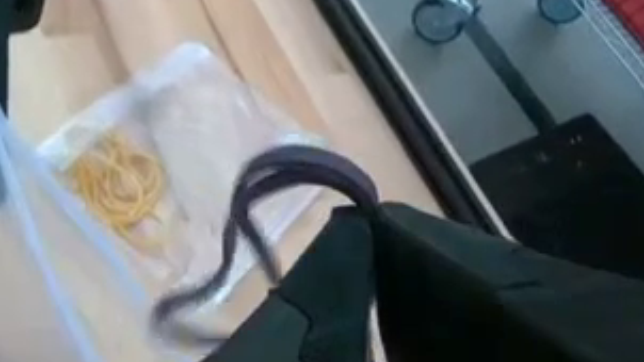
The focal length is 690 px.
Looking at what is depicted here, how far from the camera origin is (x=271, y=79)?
53.4 cm

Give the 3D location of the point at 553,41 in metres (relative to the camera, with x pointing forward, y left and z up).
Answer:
(1.834, -0.618, 0.375)

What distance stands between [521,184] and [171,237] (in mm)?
444

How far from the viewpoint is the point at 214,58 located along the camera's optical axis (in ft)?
1.728

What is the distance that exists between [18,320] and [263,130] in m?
0.207

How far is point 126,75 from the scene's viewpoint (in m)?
0.494

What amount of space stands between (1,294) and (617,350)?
1.312 feet

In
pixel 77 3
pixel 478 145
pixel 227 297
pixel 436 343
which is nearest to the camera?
pixel 436 343

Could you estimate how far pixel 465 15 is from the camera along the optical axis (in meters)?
1.587

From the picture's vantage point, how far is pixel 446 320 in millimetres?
73

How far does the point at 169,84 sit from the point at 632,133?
4.895ft

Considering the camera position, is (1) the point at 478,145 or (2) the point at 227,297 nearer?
(2) the point at 227,297

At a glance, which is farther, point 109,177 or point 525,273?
point 109,177

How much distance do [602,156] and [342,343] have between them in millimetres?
818

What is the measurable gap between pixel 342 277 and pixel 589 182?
0.769m

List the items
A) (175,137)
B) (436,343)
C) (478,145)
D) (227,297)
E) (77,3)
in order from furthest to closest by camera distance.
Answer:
(478,145) > (77,3) > (175,137) > (227,297) > (436,343)

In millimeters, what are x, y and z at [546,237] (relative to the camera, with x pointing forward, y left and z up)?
(728, -232, -57)

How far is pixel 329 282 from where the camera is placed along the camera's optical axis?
79 millimetres

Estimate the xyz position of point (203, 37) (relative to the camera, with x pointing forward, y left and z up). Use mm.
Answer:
(536, 94, 114)

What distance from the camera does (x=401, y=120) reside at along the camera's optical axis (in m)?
0.538

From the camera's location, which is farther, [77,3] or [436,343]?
[77,3]

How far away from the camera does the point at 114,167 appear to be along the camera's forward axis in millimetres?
452

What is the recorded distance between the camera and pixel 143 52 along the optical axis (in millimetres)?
511
